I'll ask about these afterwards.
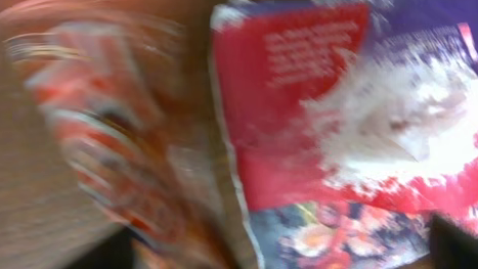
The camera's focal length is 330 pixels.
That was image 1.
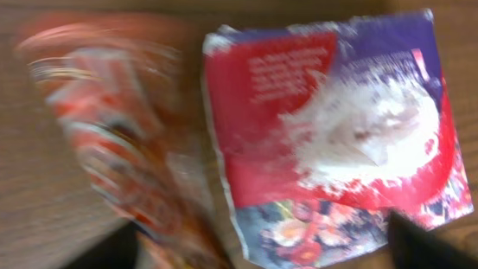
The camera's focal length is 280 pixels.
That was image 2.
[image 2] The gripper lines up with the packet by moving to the right.
